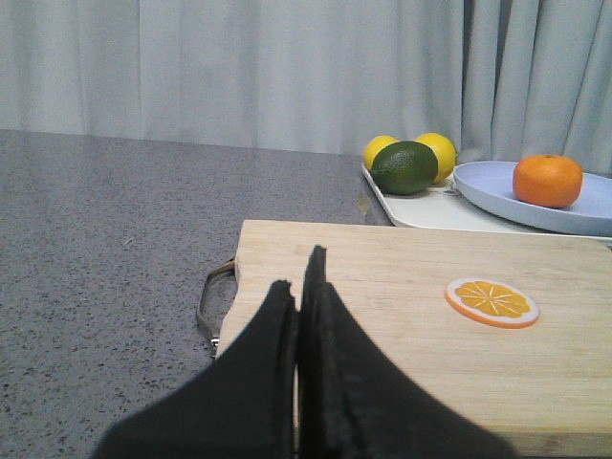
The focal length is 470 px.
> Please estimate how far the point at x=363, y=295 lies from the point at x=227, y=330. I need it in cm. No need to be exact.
10 centimeters.
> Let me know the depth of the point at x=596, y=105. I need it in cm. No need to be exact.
78 centimeters.
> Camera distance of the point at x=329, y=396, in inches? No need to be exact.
3 inches.
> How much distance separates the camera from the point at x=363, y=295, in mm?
307 millimeters.
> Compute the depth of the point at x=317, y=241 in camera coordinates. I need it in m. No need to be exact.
0.38 meters.
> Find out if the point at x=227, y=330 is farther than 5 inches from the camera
Yes.
